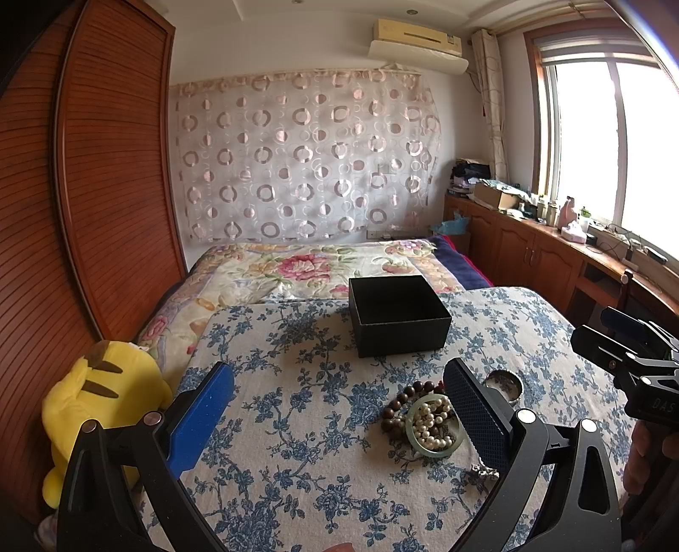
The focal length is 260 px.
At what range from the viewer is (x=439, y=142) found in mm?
1954

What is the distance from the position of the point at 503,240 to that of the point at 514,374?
5.273 feet

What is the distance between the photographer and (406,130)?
187.7cm

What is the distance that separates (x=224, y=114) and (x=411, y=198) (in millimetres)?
1773

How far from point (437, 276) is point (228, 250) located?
113.8 cm

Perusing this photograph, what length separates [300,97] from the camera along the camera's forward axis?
5.469ft

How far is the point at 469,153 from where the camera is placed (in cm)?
201.4

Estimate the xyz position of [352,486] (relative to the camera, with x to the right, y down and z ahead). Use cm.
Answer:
(1.2, 18.4, 19.2)

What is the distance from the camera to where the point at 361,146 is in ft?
6.316

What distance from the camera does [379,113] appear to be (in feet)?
5.884

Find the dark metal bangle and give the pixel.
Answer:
(505,384)

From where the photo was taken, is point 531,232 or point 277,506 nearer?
point 277,506

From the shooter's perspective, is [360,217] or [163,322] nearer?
[163,322]

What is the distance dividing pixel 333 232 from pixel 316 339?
6.416 feet

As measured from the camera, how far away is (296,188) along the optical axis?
2.029 metres

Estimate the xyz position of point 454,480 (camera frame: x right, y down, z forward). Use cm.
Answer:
(11.3, 18.6, 18.5)

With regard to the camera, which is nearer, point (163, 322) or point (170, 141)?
point (163, 322)

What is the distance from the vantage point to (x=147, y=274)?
0.901 metres
